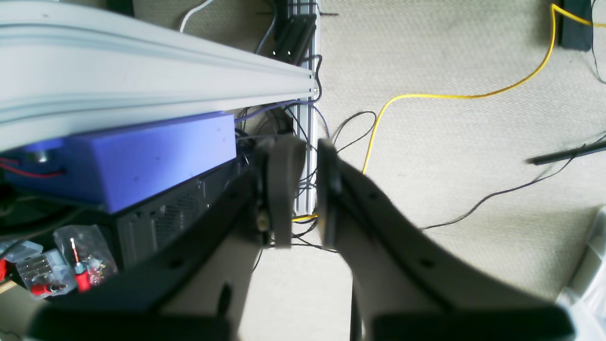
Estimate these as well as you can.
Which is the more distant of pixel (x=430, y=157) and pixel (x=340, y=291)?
pixel (x=340, y=291)

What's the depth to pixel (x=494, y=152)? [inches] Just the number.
26.9

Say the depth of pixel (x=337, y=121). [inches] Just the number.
29.3

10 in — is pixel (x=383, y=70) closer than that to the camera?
no

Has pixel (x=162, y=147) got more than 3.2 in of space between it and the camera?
yes

